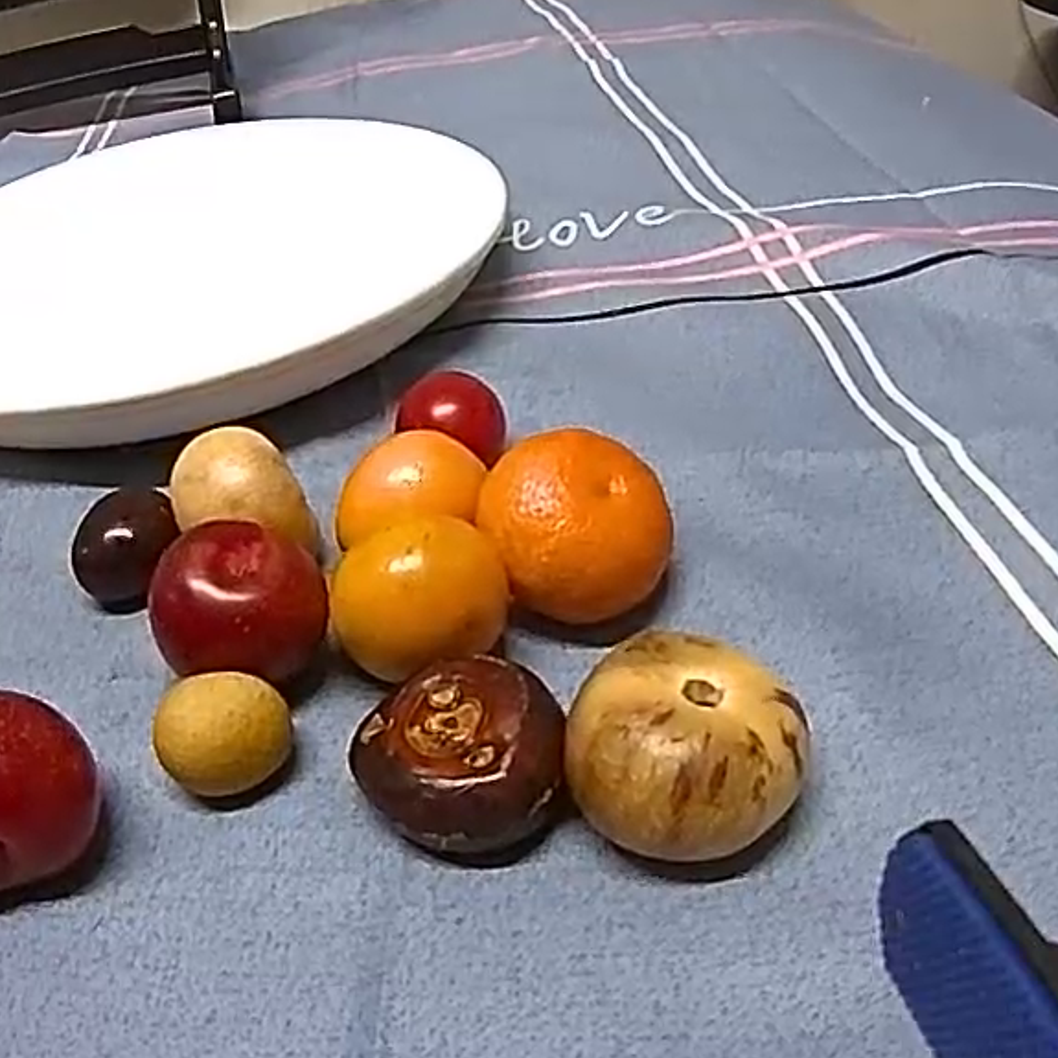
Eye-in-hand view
Operator: To keep the tan round fruit at pixel <681, 738> from colliding with the dark brown fruit at pixel <455, 755>, which sideways direction in the image should it not be moved, right or left?
Robot: left
Operator: Which is nearer the left edge of the frame, the tan round fruit at pixel <681, 738> or the dark brown fruit at pixel <455, 755>?
Robot: the dark brown fruit
Operator: If a curtain were drawn across the photo starting from the right edge, would the white plate at pixel <179, 280> be hidden before the centre is?
Robot: no
